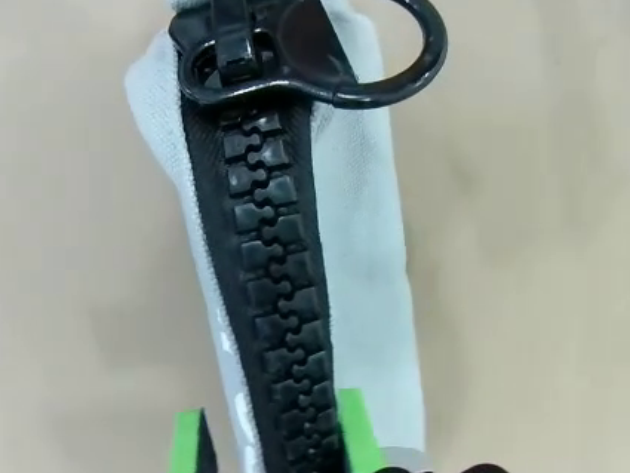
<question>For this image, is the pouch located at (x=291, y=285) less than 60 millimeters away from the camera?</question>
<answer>No.</answer>
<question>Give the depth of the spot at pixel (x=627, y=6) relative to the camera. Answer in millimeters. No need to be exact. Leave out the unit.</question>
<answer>204</answer>
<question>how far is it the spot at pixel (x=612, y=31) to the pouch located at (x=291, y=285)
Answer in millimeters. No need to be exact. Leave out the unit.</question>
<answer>196</answer>
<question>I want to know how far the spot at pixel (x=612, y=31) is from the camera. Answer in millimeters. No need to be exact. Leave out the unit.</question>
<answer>206</answer>
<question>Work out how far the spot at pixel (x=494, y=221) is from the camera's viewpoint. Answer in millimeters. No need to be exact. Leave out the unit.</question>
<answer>216</answer>
